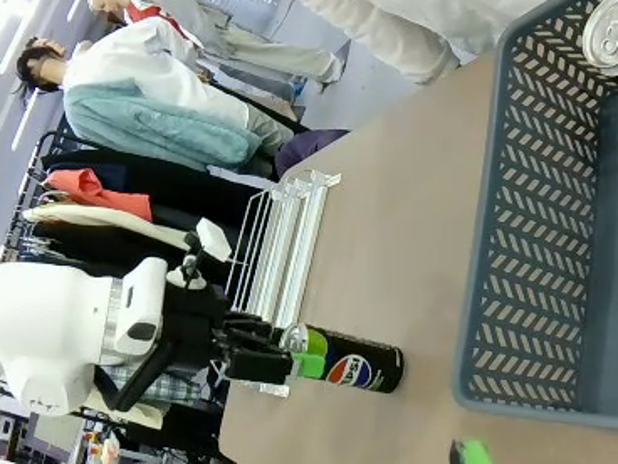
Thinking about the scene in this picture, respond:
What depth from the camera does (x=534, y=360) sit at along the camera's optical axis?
448mm

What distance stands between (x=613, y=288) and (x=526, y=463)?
21.3cm

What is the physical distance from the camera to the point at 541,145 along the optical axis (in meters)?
0.481

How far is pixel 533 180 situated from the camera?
1.553 ft

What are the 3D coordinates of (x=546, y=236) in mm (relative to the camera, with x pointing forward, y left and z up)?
(471, -192, -2)

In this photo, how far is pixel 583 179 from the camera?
504 mm

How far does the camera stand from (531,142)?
18.70 inches

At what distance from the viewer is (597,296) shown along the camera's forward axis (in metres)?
0.484

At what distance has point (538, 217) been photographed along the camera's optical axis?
470 millimetres

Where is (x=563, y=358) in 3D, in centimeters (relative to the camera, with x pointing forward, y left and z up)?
(46.1, -20.7, -10.1)

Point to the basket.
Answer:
[523, 210]

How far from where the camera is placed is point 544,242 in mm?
469
